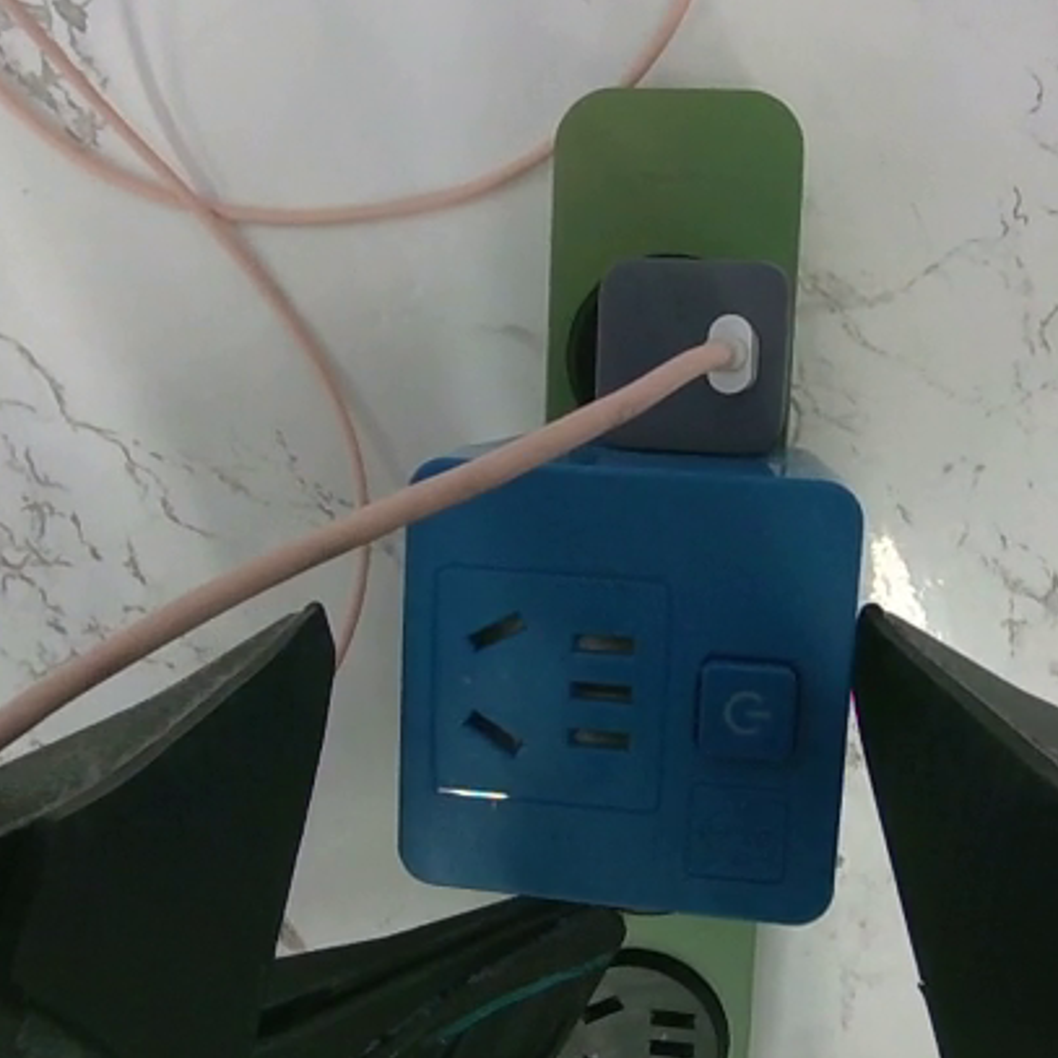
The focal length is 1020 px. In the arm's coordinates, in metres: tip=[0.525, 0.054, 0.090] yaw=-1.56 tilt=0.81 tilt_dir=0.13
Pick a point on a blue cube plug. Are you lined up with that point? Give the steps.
Blue cube plug: at (632, 622)
Where the gripper would land if lowered vertically: (588, 638)
Gap right in the picture ≈ 0.008 m
Gap up in the picture ≈ 0.006 m
Picture right, in the arm's axes = (cos(yaw), sin(yaw)) = (cos(-1.56), sin(-1.56)) = (0.011, -1.000)
Picture up, in the arm's axes = (-sin(yaw), cos(yaw)) = (1.000, 0.011)
Move = gap right · picture right + gap up · picture up = 0.008 · (0.011, -1.000) + 0.006 · (1.000, 0.011) = (0.006, -0.008) m
Goal = tip + move = (0.525, 0.054) + (0.006, -0.008) = (0.531, 0.046) m
Length of the move = √(0.006² + (-0.008)²) = 0.010 m
Lined up (within 0.02 m)? 0.010 < 0.02, so yes
